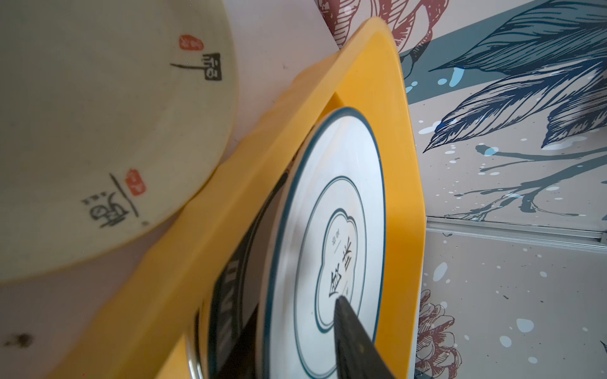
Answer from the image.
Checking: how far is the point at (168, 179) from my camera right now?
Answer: approx. 97 mm
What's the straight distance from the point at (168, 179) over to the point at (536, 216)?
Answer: approx. 796 mm
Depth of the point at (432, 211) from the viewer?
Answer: approx. 700 mm
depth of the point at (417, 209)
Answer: approx. 259 mm
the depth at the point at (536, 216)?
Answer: approx. 541 mm
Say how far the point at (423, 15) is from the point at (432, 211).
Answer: approx. 624 mm
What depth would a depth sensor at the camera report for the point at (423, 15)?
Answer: approx. 210 mm
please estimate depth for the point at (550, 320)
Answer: approx. 527 mm
